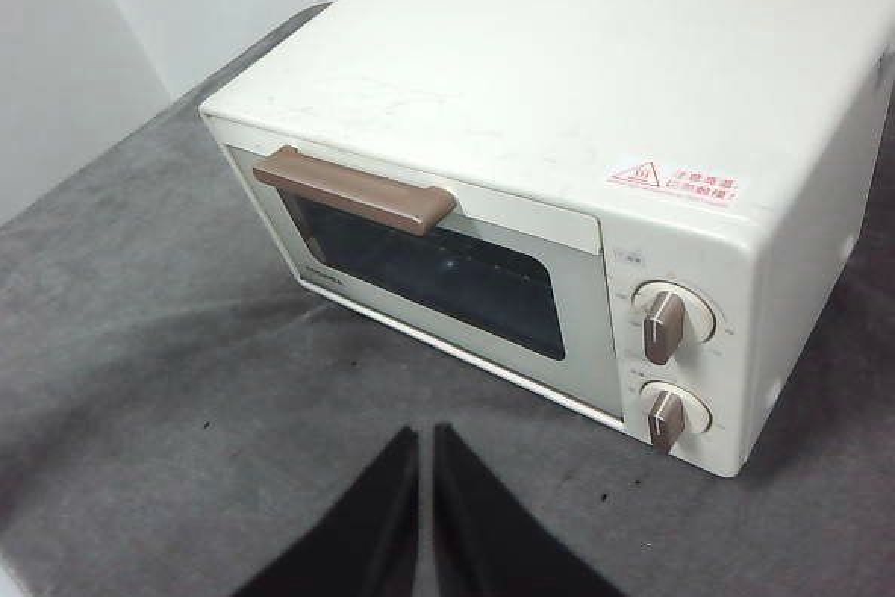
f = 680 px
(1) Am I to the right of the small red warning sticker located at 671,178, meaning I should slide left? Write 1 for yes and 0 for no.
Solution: 0
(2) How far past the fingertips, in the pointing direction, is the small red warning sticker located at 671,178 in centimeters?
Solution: 17.6cm
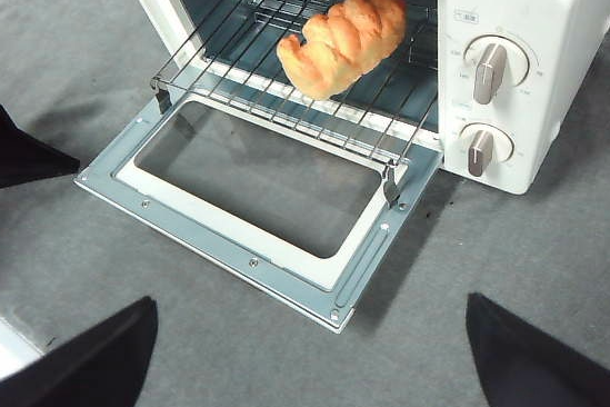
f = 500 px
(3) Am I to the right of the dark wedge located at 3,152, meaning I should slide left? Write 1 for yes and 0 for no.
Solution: 1
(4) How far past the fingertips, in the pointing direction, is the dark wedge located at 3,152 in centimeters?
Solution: 34.1cm
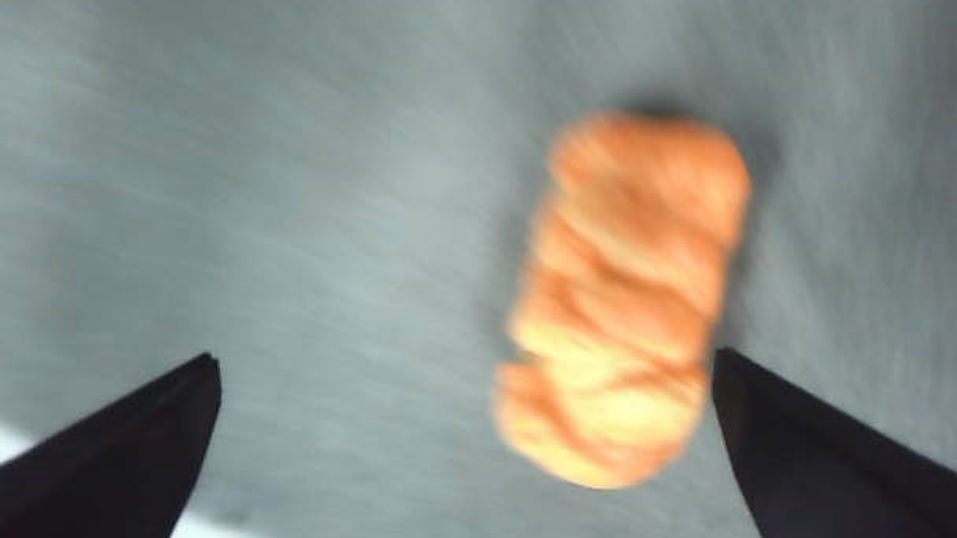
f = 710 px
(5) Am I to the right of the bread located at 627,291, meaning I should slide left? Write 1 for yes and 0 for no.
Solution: 0
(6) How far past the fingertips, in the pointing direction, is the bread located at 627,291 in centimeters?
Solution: 8.2cm
